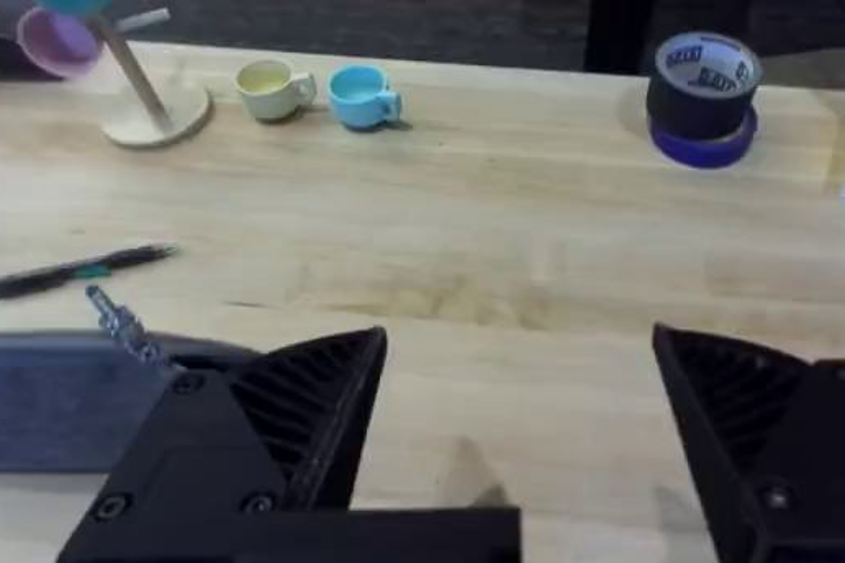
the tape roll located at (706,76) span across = 8.6 centimetres
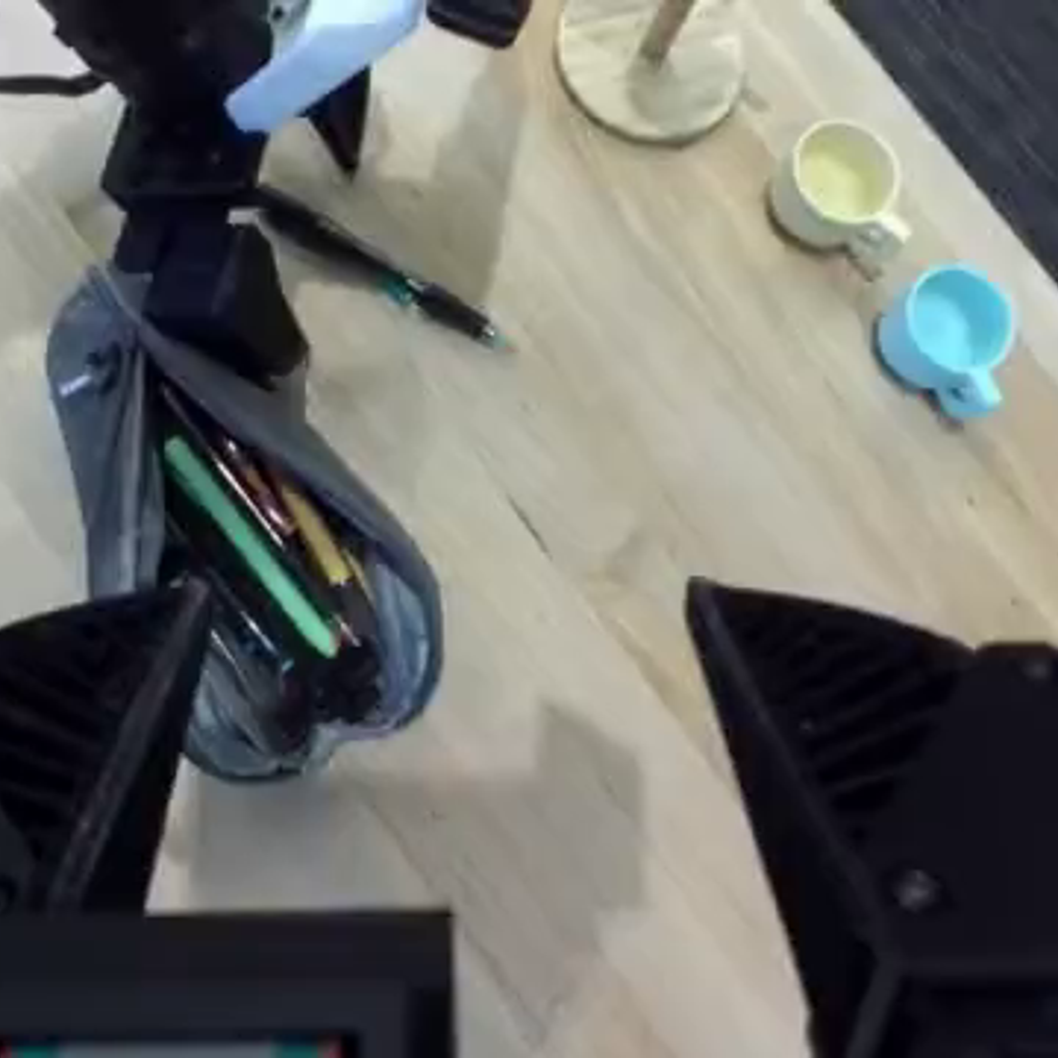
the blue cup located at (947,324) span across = 5.6 centimetres
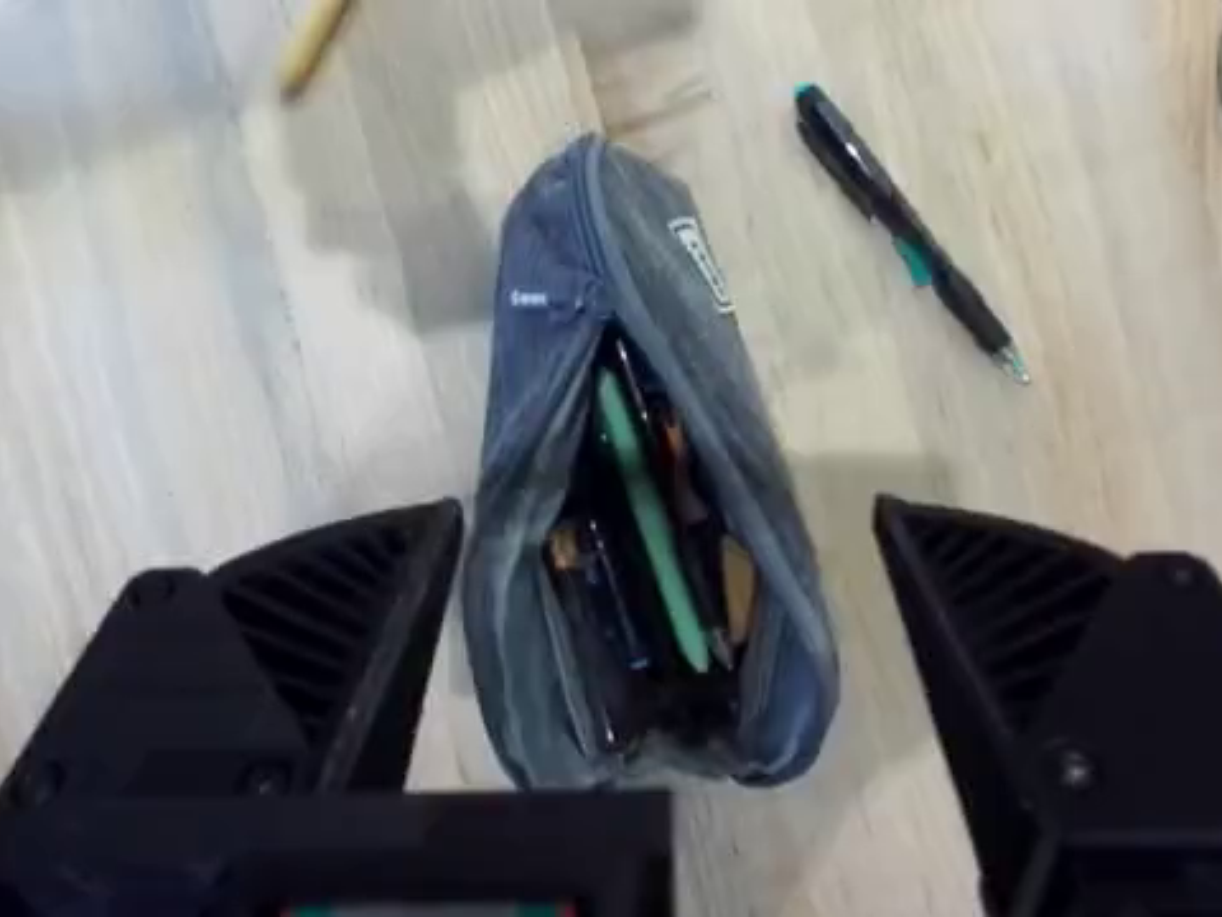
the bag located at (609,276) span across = 9.6 centimetres
